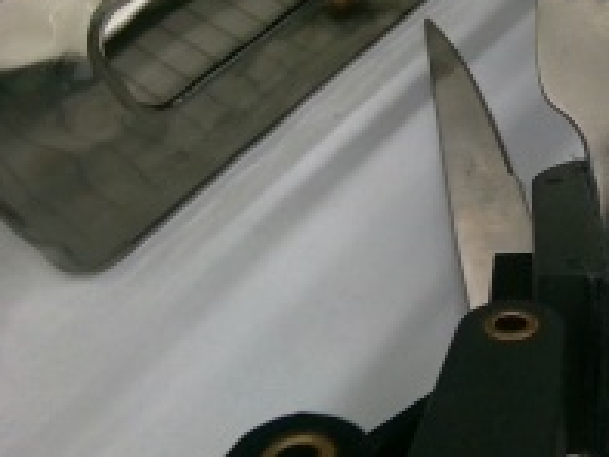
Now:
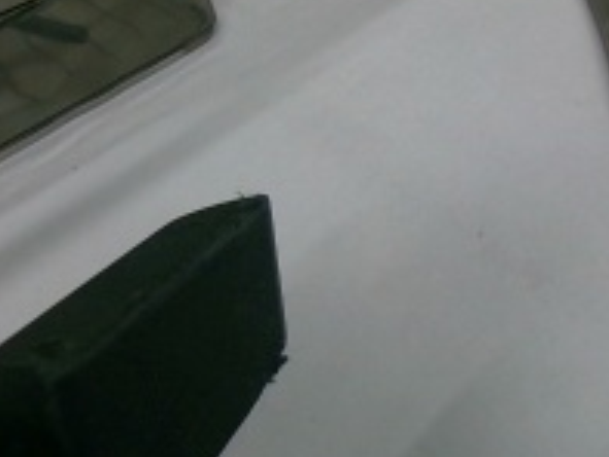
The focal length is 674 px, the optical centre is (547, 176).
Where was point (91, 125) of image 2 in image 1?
out of view
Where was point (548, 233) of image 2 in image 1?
out of view
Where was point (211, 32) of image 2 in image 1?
out of view
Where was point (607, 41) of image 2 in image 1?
hidden
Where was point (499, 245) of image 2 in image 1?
out of view
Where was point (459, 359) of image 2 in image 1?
out of view
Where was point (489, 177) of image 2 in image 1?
out of view
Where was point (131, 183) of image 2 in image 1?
out of view
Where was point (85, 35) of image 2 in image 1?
out of view
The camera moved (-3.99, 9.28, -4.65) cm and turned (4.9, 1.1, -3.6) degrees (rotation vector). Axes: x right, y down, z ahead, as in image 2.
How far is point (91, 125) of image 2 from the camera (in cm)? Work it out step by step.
Same point in image 1: out of view, so can't triangulate
Depth ≈ 16.6 cm
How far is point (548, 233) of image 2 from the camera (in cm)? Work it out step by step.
Same point in image 1: out of view, so can't triangulate
Depth ≈ 15.8 cm
